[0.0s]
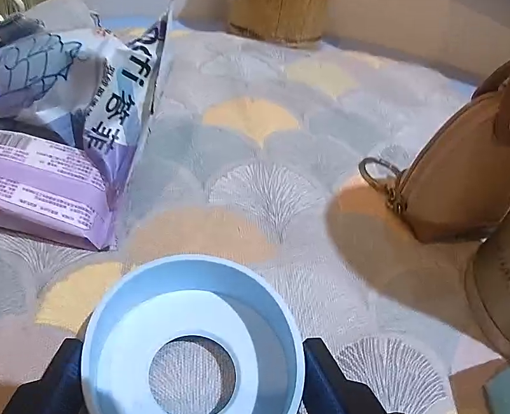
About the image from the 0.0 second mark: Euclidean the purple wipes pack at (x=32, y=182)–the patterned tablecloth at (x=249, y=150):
0.11 m
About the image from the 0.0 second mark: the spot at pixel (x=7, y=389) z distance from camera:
0.10 m
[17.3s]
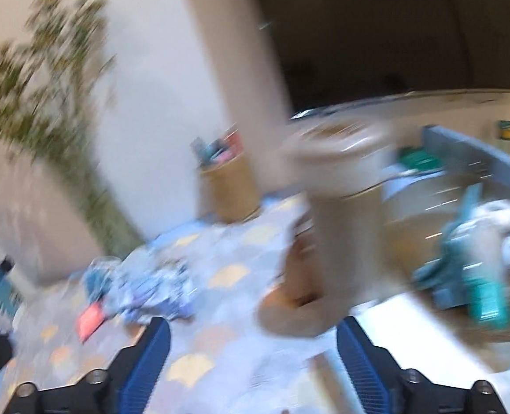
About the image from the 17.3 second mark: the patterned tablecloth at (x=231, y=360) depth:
0.26 m
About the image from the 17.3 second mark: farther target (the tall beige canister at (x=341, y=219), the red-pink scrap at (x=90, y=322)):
The red-pink scrap
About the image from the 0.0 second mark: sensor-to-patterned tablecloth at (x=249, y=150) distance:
0.21 m
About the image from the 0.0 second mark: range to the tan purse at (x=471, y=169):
0.16 m
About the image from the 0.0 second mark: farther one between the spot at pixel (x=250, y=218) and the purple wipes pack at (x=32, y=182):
The spot at pixel (x=250, y=218)
